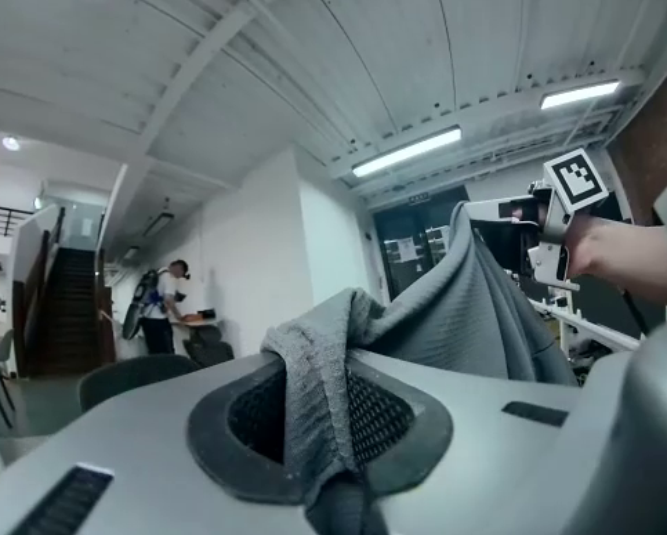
Depth comparison between the spot at [279, 296] and the spot at [477, 180]: which is farther?
Answer:
The spot at [477, 180].
Please tell me the depth of the spot at [410, 220] as seen from the camera. (Unit: meters)
Answer:
4.04 metres.
Find the distance between the spot at [254, 114] and the camera. (Unit: meters)
Answer:
1.54 metres.
What is the true 3D distance from the spot at [477, 180] to the spot at [410, 220] in meters?
Answer:
1.52 metres.
